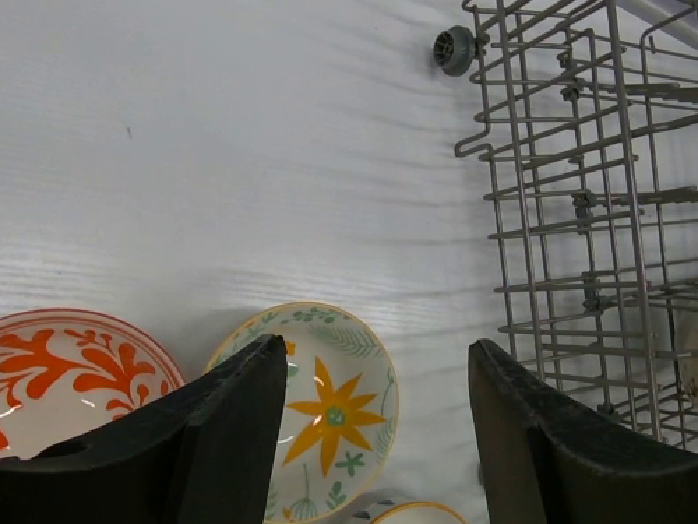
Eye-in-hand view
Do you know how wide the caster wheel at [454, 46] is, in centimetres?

roughly 3.4 cm

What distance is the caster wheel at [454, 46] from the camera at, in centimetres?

roughly 39.7 cm

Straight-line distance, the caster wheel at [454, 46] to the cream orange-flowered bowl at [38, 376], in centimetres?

roughly 33.5 cm

